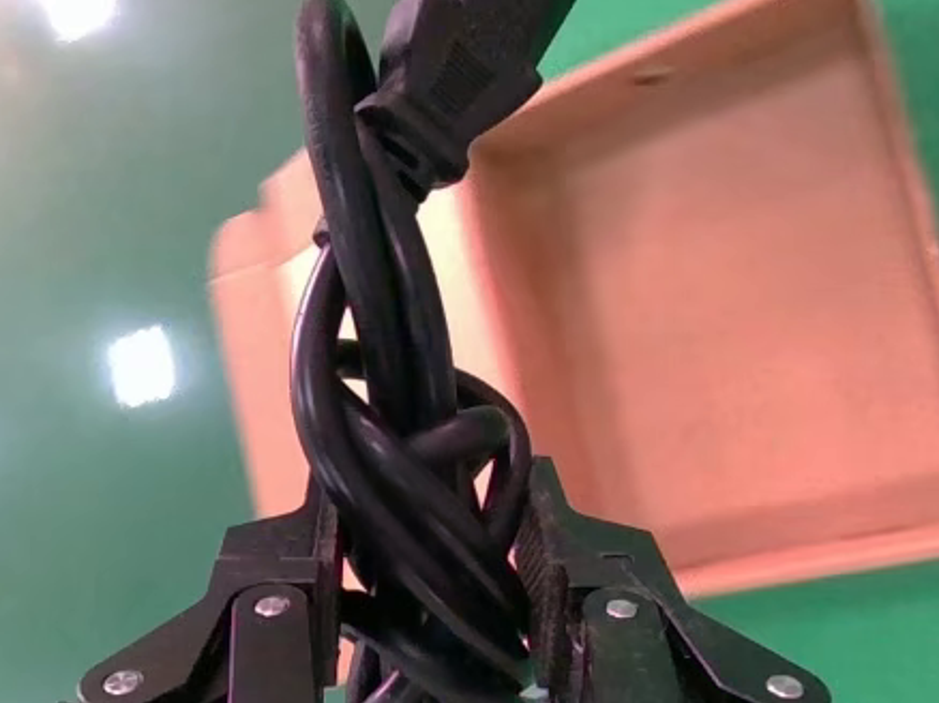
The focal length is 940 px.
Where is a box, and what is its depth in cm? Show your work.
Position in the image: (734, 298)
Endpoints: (633, 44), (772, 582)
Span in pixels = √((772 − 633)² + (582 − 44)²) = 556 px
Actual span ≈ 23.3 cm
Depth = focal length × actual span ÷ span in pixels = 940 × 23.3 ÷ 556 = 39.4 cm
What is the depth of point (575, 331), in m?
0.443
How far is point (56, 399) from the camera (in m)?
0.666
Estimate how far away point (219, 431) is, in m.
0.588
